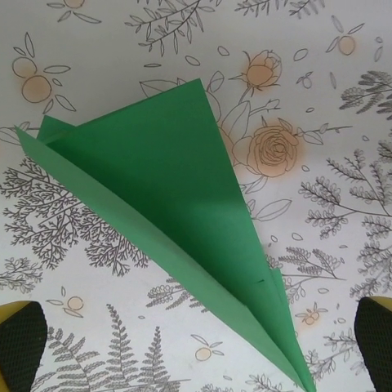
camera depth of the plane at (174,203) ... 14.7 centimetres
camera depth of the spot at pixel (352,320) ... 18.7 centimetres
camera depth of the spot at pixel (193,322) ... 16.9 centimetres
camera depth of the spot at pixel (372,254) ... 18.2 centimetres
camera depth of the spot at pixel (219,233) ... 15.3 centimetres
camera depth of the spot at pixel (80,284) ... 15.5 centimetres
